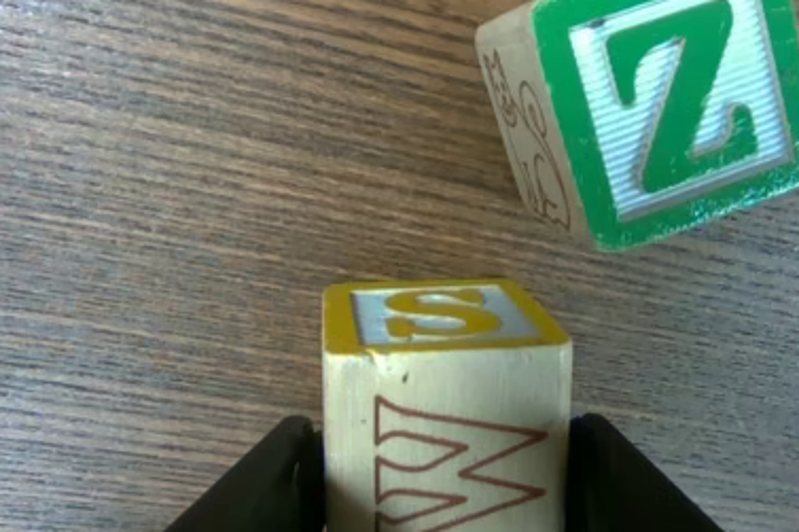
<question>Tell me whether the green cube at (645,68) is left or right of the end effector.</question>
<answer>right</answer>
